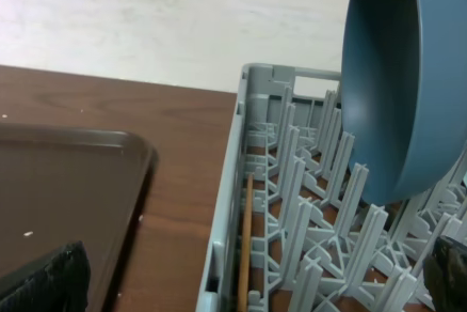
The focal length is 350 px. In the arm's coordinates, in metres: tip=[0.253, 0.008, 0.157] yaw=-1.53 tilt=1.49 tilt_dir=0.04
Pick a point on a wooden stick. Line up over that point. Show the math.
Wooden stick: at (244, 240)
Spot straight below the gripper: below the image
Gap right in the image ≈ 0.005 m
Gap up in the image ≈ 0.153 m
Image right, in the arm's axes = (cos(yaw), sin(yaw)) = (cos(-1.53), sin(-1.53)) = (0.041, -0.999)
Image up, in the arm's axes = (-sin(yaw), cos(yaw)) = (0.999, 0.041)
Move = gap right · image right + gap up · image up = 0.005 · (0.041, -0.999) + 0.153 · (0.999, 0.041) = (0.153, 0.001) m
New position = tip + move = (0.253, 0.008) + (0.153, 0.001) = (0.406, 0.009) m
Distance to move = √(0.153² + 0.001²) = 0.153 m
Lined up to begin with (within 0.02 m)? 0.153 ≥ 0.02, so no
